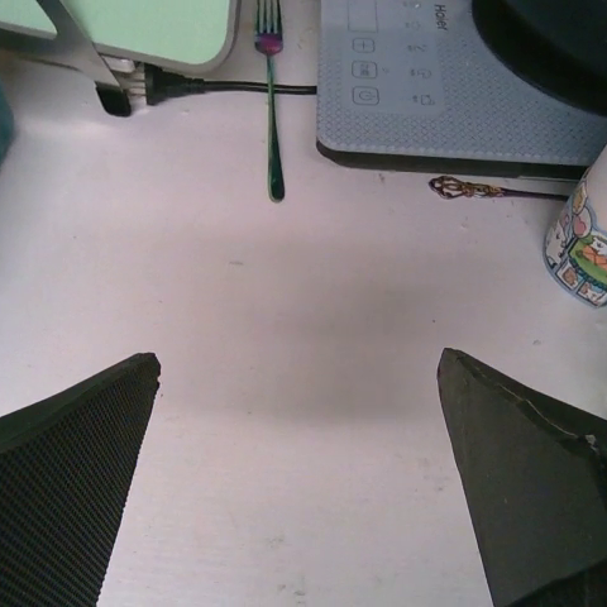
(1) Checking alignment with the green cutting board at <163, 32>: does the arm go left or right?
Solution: left
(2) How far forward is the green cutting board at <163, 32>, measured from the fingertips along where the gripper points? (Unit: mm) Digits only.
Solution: 263
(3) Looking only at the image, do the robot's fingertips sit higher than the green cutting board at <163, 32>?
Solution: no
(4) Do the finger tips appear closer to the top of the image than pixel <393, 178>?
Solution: no
